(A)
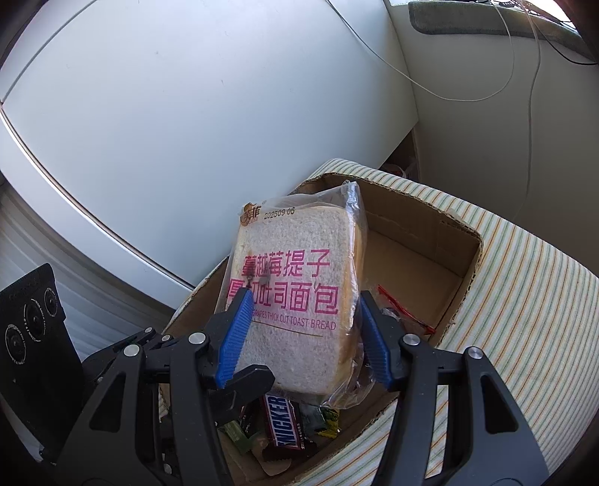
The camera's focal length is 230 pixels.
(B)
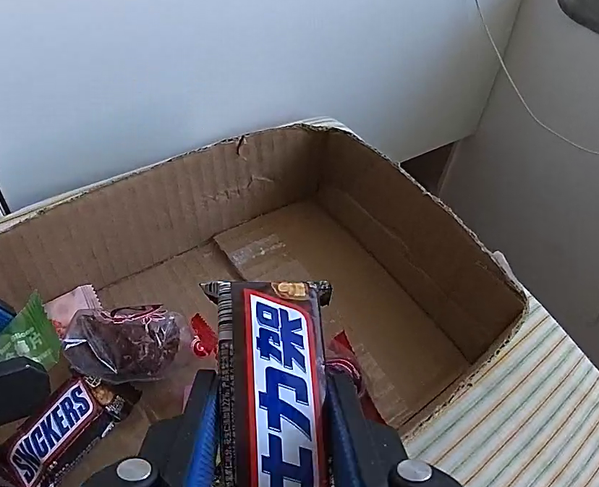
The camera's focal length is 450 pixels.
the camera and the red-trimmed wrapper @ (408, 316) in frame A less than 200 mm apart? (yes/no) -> Yes
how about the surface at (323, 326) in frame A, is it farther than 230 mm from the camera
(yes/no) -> No
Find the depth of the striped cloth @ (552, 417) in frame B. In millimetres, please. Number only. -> 213
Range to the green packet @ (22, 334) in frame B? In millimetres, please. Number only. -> 115
